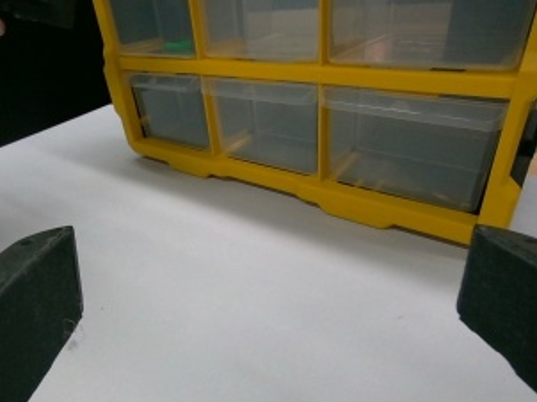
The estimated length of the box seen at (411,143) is eleven centimetres.
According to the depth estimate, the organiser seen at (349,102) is twenty-seven centimetres from the camera.
